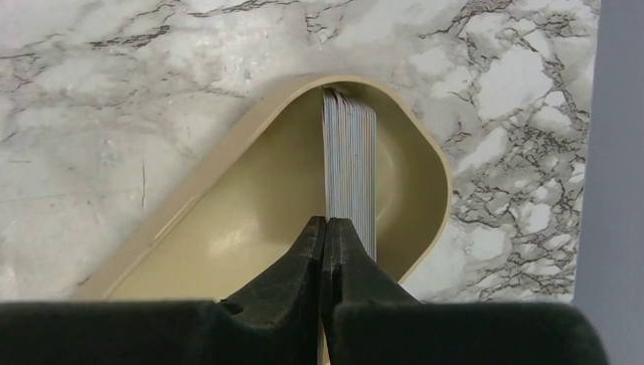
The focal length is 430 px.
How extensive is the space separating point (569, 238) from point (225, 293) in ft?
0.806

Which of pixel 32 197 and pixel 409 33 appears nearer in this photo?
pixel 32 197

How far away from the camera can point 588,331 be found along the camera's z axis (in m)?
0.032

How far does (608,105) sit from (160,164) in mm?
295

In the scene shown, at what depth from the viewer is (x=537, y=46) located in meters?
0.250

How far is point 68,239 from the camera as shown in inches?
7.48

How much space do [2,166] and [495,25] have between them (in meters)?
0.246

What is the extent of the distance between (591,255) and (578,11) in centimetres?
19.2

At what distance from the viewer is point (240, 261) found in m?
0.219

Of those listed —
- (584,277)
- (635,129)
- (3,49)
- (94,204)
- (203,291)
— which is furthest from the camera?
(584,277)

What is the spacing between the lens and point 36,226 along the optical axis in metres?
0.184

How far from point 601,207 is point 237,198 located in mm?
279

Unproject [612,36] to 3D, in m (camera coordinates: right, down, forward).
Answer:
(0.196, -0.098, 0.273)

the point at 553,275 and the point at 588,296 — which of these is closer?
the point at 553,275

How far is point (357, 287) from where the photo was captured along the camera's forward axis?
0.084 m

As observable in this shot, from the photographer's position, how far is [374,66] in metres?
0.217

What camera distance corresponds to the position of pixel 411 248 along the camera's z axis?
0.219 m

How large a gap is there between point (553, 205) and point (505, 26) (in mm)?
130

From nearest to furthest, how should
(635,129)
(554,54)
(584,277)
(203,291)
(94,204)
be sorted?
(94,204) → (203,291) → (554,54) → (635,129) → (584,277)

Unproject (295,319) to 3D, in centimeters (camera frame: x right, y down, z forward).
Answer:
(-0.4, 2.0, 6.4)

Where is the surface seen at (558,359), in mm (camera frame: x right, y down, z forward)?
(17, 13, 30)

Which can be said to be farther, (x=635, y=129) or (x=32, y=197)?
(x=635, y=129)

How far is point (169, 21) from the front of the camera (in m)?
0.181
